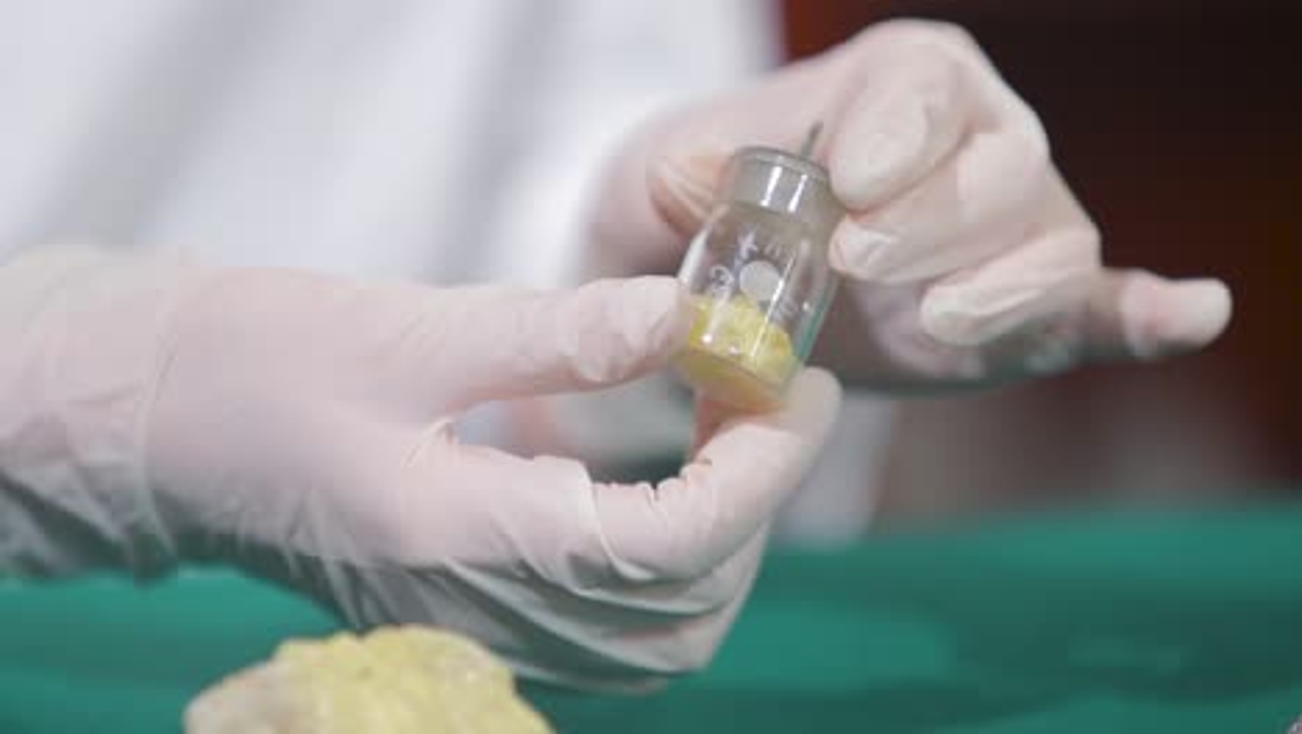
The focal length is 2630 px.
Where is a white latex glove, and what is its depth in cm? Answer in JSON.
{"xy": [919, 218], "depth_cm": 53.0}
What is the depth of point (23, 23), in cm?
61.9
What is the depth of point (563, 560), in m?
0.482
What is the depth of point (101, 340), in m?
0.513
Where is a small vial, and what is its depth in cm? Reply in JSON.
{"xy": [760, 276], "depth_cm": 49.2}
